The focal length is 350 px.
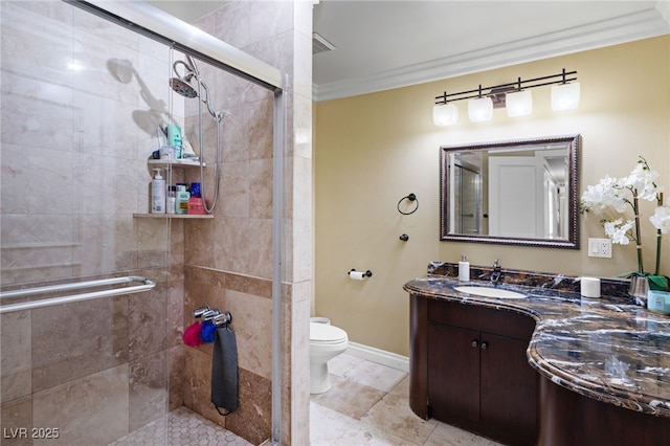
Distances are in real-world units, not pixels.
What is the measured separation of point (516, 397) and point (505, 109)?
71.7 inches

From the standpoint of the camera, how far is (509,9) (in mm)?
1980

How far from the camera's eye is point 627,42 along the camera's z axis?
2031 mm

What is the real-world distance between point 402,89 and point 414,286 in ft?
5.26

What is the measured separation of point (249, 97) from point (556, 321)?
1.81m

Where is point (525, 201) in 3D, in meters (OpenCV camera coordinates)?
(1.29, -0.15, 2.35)

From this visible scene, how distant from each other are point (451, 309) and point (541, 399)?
77 centimetres

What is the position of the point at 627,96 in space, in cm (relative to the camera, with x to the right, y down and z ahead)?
(171, -74, 203)

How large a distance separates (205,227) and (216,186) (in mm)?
249

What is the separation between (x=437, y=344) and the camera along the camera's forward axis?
83.7 inches

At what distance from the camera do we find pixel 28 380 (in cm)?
146

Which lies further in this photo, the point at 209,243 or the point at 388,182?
the point at 388,182

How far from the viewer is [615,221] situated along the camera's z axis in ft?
6.61

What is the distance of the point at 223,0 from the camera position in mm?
1856

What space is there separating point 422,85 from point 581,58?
1.02m

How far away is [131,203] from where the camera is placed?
68.9 inches

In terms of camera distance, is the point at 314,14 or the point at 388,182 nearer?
the point at 314,14

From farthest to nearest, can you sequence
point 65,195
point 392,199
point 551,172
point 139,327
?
point 392,199, point 551,172, point 139,327, point 65,195

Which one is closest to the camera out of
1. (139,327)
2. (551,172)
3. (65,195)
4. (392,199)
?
(65,195)

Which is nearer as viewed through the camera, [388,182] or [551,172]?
[551,172]

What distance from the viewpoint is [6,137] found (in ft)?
4.42

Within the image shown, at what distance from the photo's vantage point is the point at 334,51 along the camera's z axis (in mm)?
2482

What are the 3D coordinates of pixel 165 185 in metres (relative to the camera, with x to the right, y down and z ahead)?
(-0.92, -0.20, 1.89)
